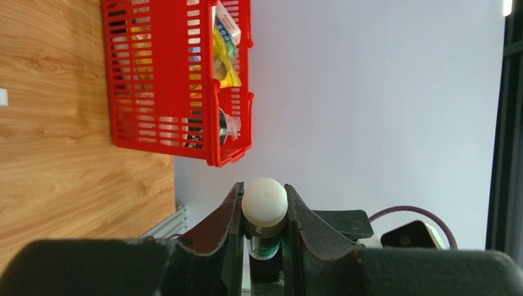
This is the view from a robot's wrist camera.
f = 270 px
the red basket range from camera (centimetres): 50.3
Euclidean distance the red basket @ (166,104) to the small white cap @ (264,201) (centimetres): 45.8
the small white cap width across (centimetres): 1.8
depth to the small white cap (centimetres): 9.9
